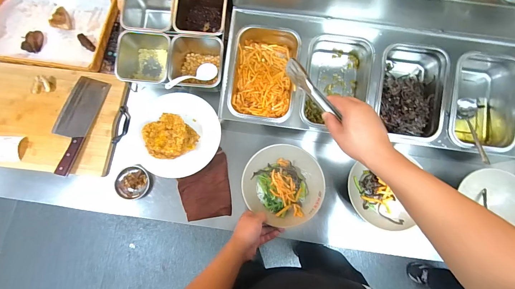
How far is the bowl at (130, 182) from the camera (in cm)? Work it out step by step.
Edge pixels: (114, 183), (151, 182)
True span across the line of sight ≈ 10.1 cm
Span in pixels = √((151 − 114)² + (183 − 182)²) = 37 px
Focal length ≈ 260 px
Distance = focal length × true span ÷ span in pixels = 260 × 10.1 ÷ 37 = 71.0 cm
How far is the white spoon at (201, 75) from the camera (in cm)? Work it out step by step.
Edge pixels: (167, 89), (215, 65)
True span across the line of sight ≈ 14.5 cm
Span in pixels = √((215 − 167)² + (89 − 65)²) = 54 px
Distance = focal length × true span ÷ span in pixels = 260 × 14.5 ÷ 54 = 69.8 cm
